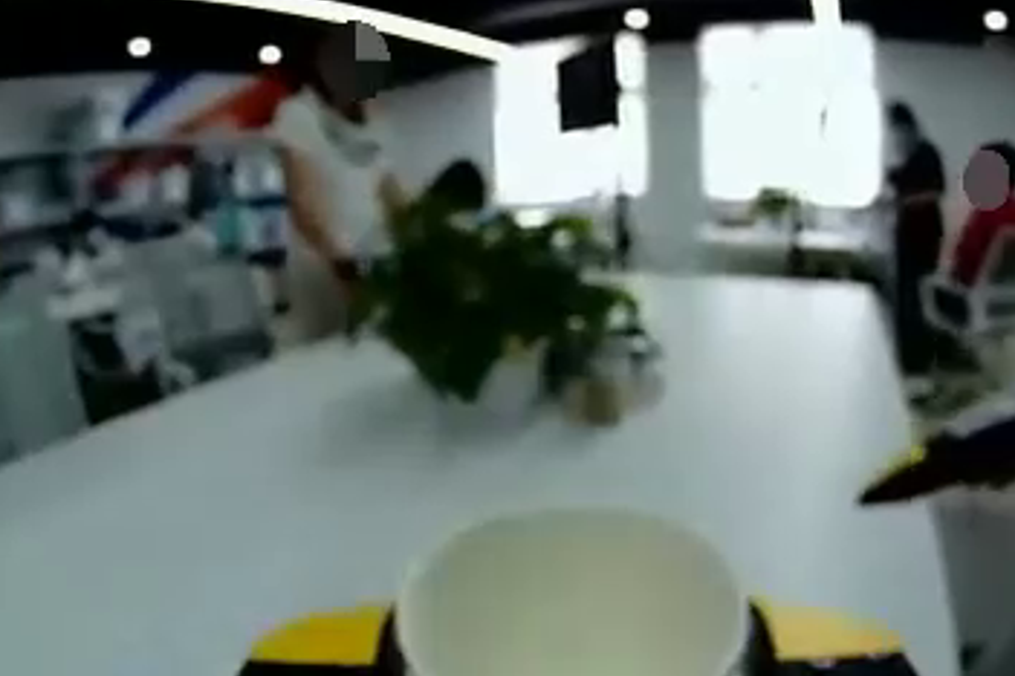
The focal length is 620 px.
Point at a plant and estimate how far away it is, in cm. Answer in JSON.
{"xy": [472, 287], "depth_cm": 71.5}
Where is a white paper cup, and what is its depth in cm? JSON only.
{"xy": [568, 596], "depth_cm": 11.9}
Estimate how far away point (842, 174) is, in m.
4.637
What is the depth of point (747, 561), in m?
0.503
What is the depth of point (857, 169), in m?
4.569
